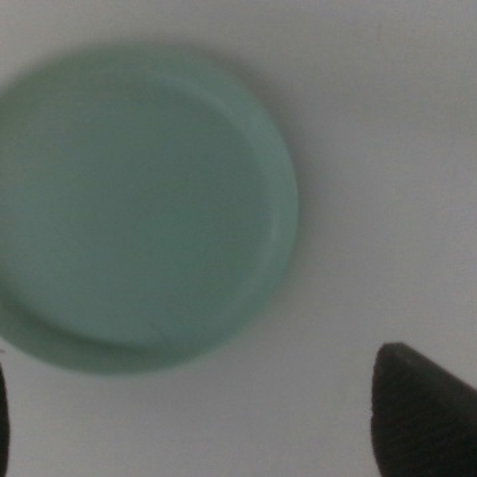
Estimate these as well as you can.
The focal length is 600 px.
[request] Before grasping the mint bowl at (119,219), should you move the gripper right? Write 1 for yes and 0 for no.
[reply] 0
[request] How far away does the mint bowl sit from the point where this was shot? Answer in centimetres.
[reply] 33.0
